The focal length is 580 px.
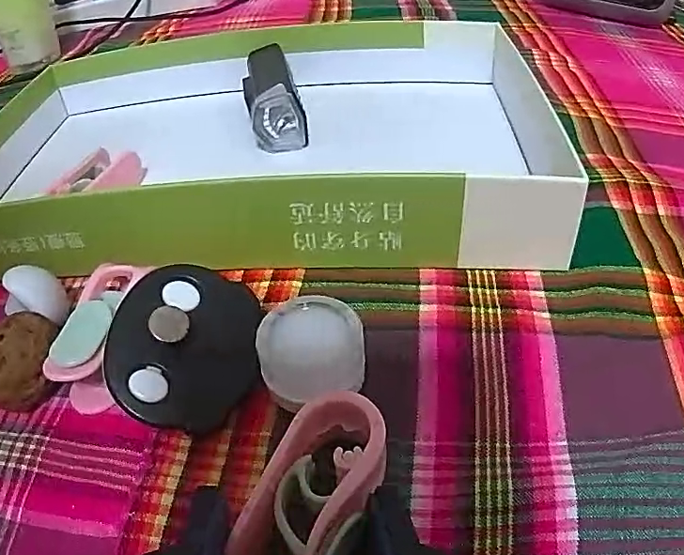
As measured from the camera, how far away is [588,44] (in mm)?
345

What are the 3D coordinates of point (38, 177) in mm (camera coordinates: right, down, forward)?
(-145, -53, 252)

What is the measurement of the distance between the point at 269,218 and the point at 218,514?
95 millimetres

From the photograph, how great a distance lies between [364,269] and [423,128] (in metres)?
0.097

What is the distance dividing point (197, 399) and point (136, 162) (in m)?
0.131

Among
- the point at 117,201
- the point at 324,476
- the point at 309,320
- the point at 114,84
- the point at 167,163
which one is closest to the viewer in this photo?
the point at 324,476

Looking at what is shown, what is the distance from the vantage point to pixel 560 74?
0.300m

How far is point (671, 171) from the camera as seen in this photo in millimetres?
225

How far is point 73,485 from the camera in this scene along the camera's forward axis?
0.433 ft

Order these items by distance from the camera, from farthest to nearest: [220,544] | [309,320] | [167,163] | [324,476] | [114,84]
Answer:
[114,84] → [167,163] → [309,320] → [324,476] → [220,544]

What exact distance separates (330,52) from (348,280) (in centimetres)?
15.2

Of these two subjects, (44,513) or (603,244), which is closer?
(44,513)

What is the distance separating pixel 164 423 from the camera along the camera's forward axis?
137 mm

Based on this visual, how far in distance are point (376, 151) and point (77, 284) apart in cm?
12.9

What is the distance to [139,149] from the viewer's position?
259 mm

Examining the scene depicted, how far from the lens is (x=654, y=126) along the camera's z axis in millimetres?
255

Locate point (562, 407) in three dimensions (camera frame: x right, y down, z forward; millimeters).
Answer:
(58, 32, 142)

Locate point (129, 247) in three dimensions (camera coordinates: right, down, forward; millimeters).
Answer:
(-70, -11, 184)

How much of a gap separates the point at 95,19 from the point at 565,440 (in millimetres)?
479

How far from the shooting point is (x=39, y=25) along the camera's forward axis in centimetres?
38.2

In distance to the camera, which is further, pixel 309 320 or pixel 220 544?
pixel 309 320

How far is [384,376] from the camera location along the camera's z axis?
0.503 feet

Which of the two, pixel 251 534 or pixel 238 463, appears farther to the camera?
pixel 238 463
